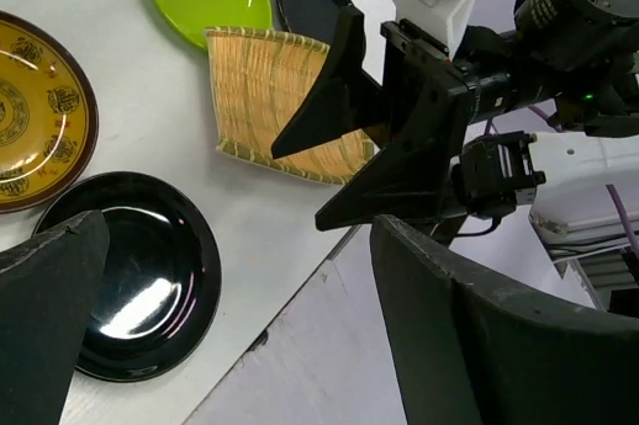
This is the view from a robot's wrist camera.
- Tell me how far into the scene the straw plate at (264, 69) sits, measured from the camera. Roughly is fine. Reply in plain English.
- It's 20 in away.
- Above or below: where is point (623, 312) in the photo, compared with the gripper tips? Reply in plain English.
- Point (623, 312) appears below the gripper tips in the photo.
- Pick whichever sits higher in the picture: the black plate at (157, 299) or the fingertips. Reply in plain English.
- The fingertips are higher in the picture.
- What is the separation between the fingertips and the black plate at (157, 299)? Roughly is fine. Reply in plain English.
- The fingertips are 10 in from the black plate at (157, 299).
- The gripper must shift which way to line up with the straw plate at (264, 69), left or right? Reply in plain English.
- That's right.
